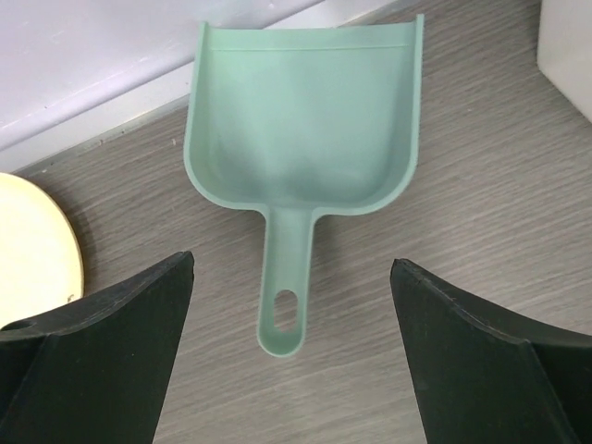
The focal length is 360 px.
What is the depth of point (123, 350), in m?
0.093
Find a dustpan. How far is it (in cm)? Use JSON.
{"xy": [302, 120], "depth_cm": 23.4}
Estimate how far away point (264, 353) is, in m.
0.239
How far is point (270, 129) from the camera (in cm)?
23.7
